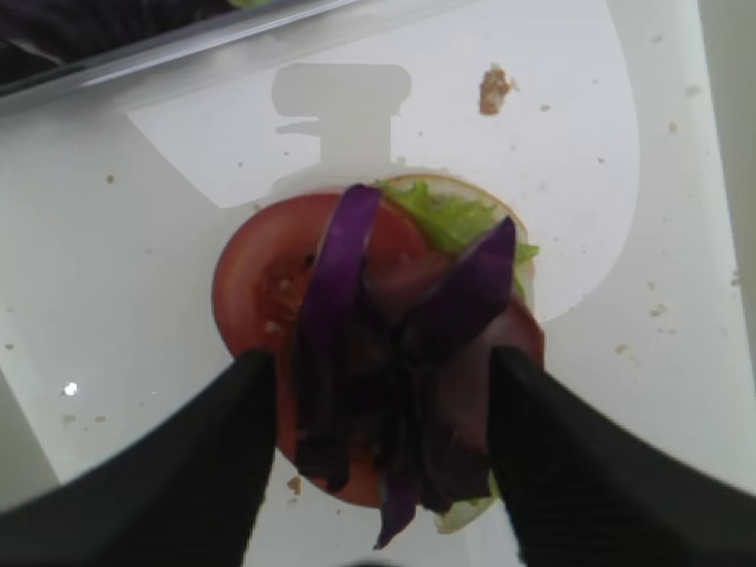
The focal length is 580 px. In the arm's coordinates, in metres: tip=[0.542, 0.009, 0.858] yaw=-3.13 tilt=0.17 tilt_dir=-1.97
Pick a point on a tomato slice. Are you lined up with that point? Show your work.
Tomato slice: at (260, 284)
Where the gripper would land: (382, 379)
Offset right in the image ~ -0.030 m
Offset up in the image ~ 0.014 m
Image right, in the arm's axes = (cos(yaw), sin(yaw)) = (cos(-3.13), sin(-3.13)) = (-1.000, -0.012)
Image up, in the arm's axes = (-sin(yaw), cos(yaw)) = (0.012, -1.000)
Move = offset right * image right + offset up * image up = -0.030 * (-1.000, -0.012) + 0.014 * (0.012, -1.000) = (0.030, -0.014) m
Target = tip + move = (0.542, 0.009) + (0.030, -0.014) = (0.572, -0.005) m
Length of the move = sqrt(0.030**2 + (-0.014)**2) = 0.033 m
Lined up (within 0.02 m)? 0.033 >= 0.02, so no
